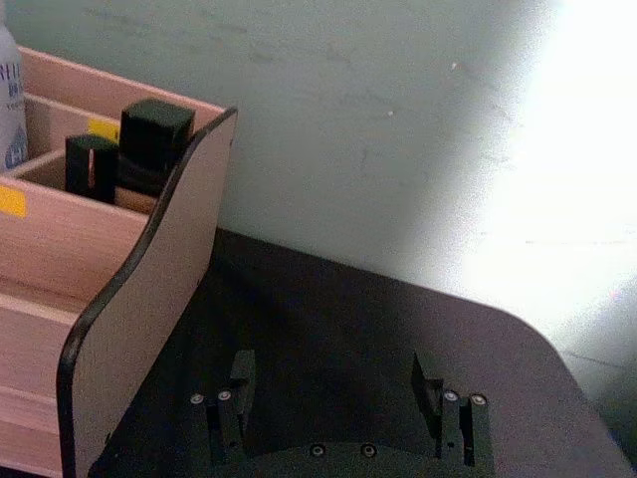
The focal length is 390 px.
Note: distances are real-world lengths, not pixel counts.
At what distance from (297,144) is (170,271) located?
0.633 feet

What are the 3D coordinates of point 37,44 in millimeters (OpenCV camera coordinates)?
(-249, -175, 349)

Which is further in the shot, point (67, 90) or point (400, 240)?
point (400, 240)

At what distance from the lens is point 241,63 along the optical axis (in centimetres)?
34.2

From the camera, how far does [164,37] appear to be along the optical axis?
1.105 feet

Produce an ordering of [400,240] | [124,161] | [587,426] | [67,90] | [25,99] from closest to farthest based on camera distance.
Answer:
[124,161] < [25,99] < [67,90] < [587,426] < [400,240]

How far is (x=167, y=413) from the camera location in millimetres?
223

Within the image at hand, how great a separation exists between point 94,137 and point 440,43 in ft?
0.89

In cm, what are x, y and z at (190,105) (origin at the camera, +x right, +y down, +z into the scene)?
(-8.5, -9.1, 26.7)

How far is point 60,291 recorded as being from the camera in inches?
8.04

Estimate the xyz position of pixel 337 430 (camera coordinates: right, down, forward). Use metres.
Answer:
(0.015, 0.121, 0.246)

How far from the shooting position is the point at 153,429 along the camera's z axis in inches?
8.40

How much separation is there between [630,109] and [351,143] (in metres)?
0.24

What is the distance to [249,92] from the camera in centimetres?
35.3

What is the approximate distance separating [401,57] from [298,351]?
0.833 feet

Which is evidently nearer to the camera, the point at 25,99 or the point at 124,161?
the point at 124,161

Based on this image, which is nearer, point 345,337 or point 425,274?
point 345,337

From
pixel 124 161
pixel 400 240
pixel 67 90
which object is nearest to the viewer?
pixel 124 161

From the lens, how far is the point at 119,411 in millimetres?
209

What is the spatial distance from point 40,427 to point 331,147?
0.30m

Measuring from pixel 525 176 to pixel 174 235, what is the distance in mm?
321

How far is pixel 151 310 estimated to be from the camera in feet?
0.70

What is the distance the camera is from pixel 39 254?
7.65 inches
